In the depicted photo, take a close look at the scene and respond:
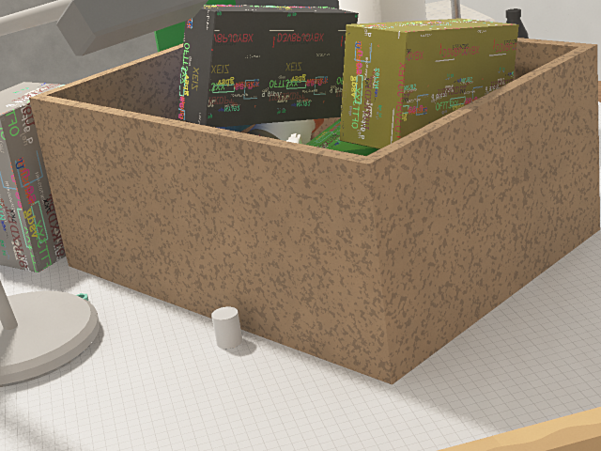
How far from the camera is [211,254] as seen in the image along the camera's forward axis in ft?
2.828

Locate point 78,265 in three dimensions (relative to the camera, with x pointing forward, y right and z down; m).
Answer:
(1.020, -0.212, 0.038)

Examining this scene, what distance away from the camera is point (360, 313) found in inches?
30.06

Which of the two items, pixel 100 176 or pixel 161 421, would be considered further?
pixel 100 176

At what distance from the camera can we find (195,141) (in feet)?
2.692

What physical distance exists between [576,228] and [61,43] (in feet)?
8.040

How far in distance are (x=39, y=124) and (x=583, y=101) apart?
1.573 ft

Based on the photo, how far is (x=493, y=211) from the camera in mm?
824

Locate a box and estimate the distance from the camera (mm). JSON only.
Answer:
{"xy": [262, 64], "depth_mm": 889}

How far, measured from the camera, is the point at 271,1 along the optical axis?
3.653 meters

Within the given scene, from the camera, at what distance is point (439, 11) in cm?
261.7

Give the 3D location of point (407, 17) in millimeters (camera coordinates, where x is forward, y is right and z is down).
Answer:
(1069, 107, -208)

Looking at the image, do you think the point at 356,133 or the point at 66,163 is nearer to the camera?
the point at 356,133

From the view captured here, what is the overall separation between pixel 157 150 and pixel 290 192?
0.148m

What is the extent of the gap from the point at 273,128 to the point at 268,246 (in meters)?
0.256

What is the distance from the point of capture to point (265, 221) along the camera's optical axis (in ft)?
2.620

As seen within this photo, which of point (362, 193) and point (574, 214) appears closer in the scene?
point (362, 193)

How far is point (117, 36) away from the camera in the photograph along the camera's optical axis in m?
0.606
